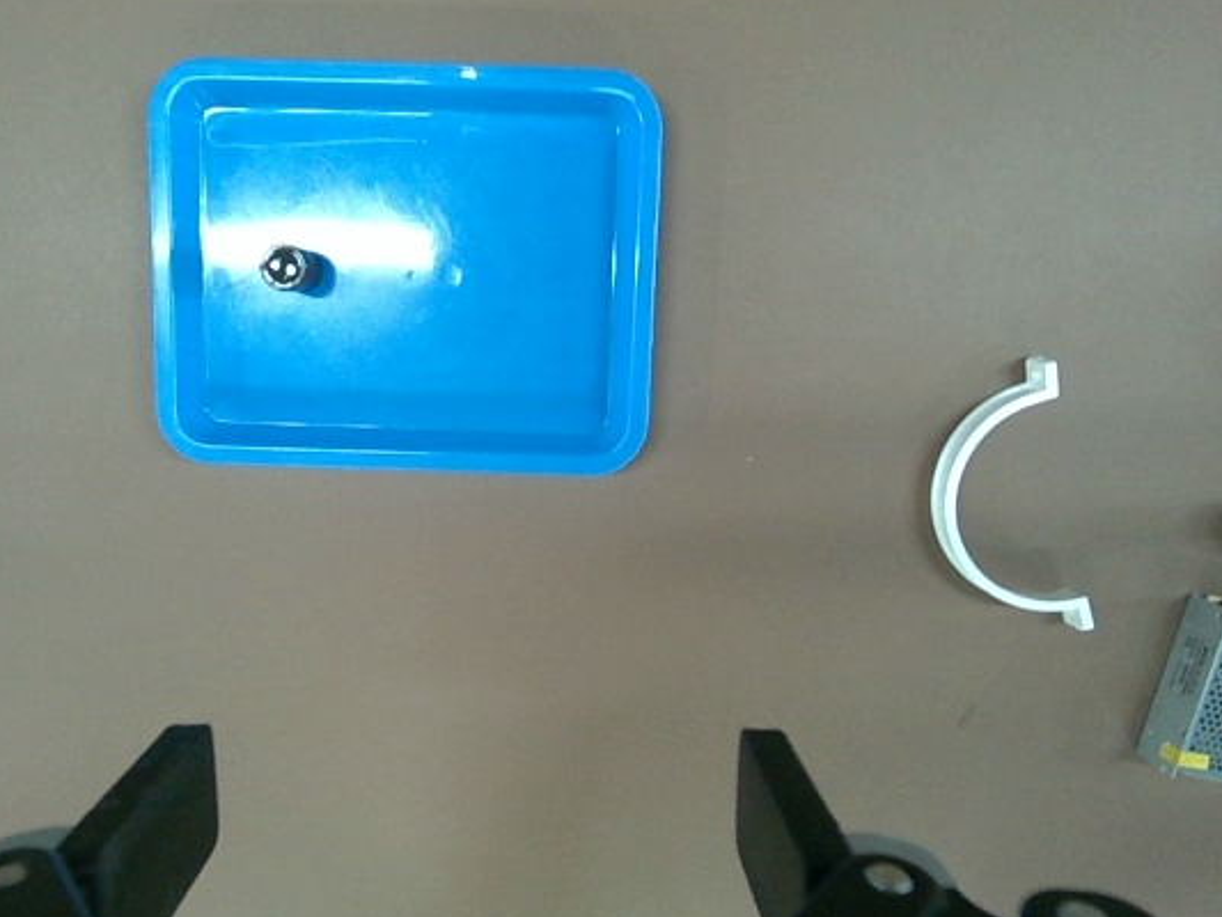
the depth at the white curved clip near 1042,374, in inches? 23.8
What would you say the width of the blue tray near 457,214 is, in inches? 13.0
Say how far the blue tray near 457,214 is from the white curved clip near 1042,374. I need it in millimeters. 416
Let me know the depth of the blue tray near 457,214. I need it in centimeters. 60.7
